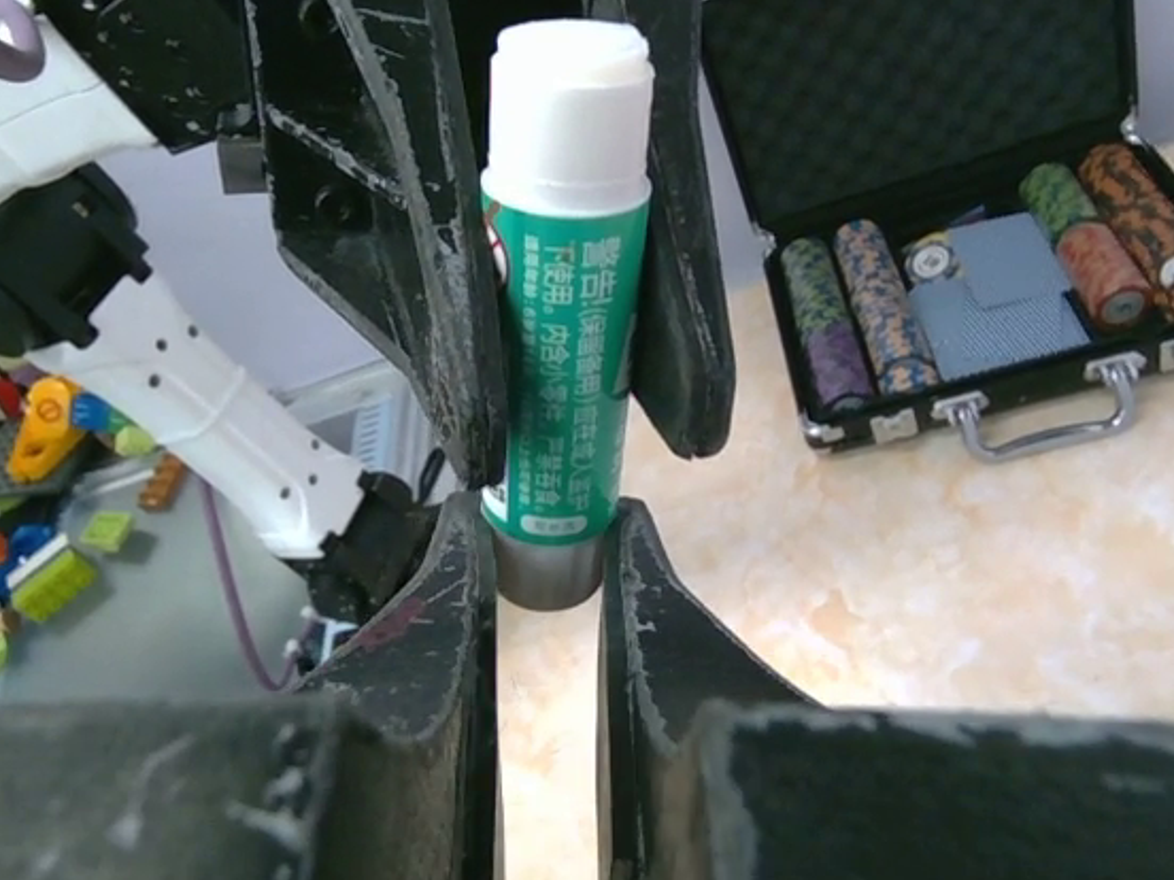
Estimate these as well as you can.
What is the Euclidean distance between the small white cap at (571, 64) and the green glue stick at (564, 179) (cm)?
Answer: They're about 1.1 cm apart.
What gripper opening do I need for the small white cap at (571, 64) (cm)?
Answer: About 1.6 cm, judging by the image.
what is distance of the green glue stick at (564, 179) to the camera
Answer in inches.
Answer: 3.7 in, roughly.
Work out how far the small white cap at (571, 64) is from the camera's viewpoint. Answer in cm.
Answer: 9.0 cm, roughly.
